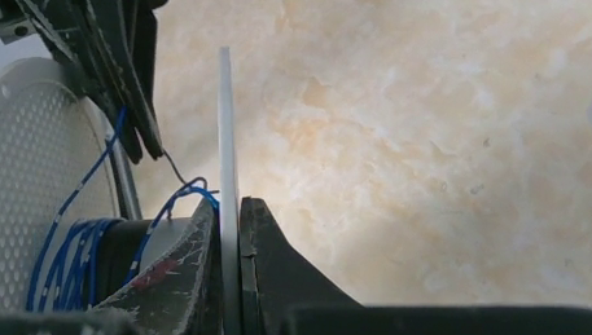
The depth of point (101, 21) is 0.196 m.
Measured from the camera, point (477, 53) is 0.471 m away.
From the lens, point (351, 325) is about 0.035 m away.
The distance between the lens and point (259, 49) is 0.620 m.
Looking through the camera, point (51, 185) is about 0.176 m away.
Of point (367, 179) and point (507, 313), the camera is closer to point (507, 313).
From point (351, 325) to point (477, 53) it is 0.472 m.
